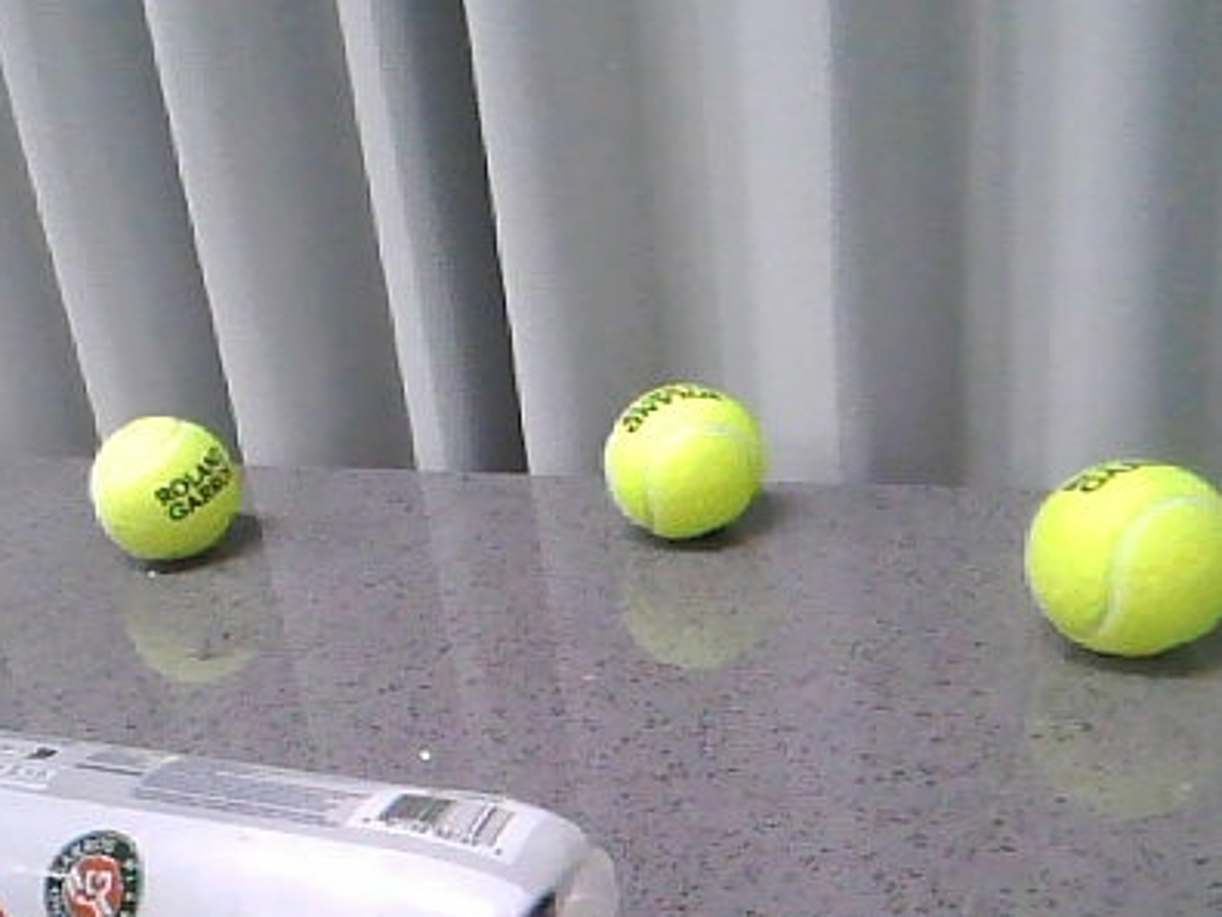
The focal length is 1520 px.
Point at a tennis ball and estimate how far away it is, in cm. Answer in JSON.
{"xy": [1134, 548], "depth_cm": 49.0}
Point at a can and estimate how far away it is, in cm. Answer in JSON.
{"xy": [270, 912], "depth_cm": 35.8}
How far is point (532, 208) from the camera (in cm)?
71.9
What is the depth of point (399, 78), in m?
0.717
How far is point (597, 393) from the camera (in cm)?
76.4
